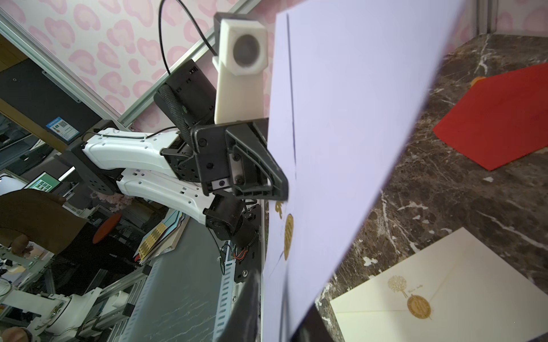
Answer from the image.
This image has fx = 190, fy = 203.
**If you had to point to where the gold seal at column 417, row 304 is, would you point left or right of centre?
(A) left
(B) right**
B

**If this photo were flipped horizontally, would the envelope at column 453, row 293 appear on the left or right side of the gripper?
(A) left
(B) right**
A

